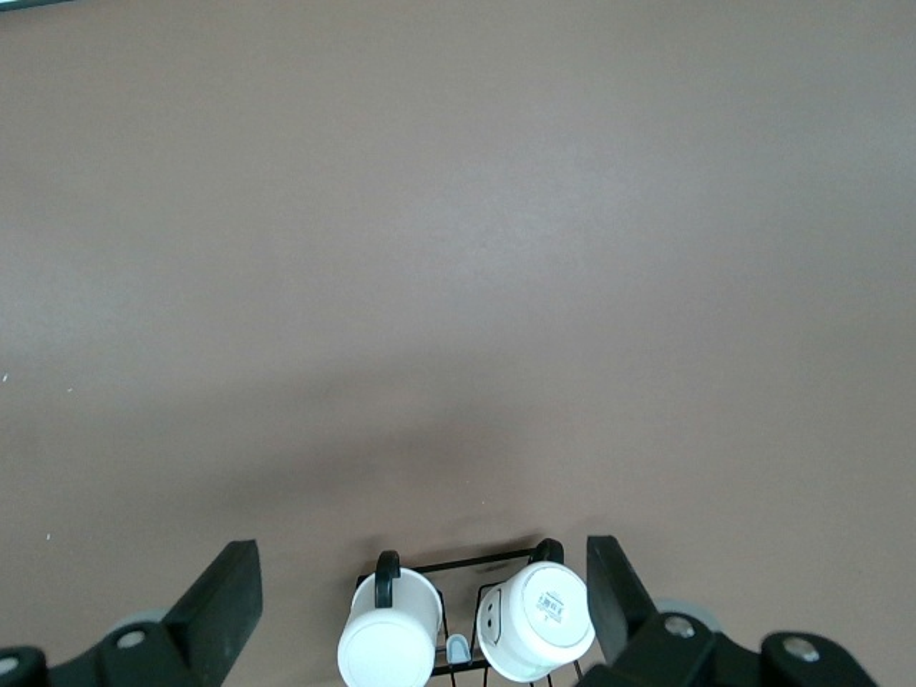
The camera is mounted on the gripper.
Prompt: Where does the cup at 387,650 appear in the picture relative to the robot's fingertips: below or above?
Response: Below.

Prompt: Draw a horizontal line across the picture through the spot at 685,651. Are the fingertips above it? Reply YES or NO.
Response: YES.

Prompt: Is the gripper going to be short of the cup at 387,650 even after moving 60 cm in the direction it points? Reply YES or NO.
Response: NO.

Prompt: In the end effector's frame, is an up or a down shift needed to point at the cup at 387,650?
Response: Down.

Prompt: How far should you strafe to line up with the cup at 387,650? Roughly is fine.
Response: Left 2 in.

